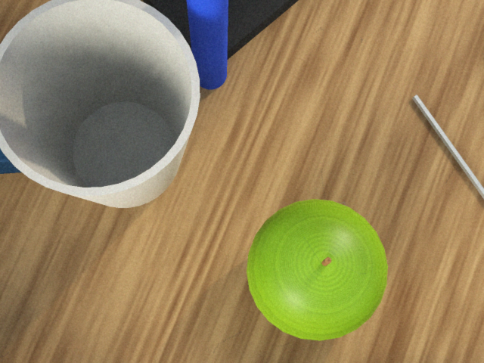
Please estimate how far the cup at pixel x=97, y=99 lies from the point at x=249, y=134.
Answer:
7.5 cm
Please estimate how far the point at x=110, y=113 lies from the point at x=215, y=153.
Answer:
5.4 cm
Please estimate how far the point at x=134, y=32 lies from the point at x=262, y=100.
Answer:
9.3 cm
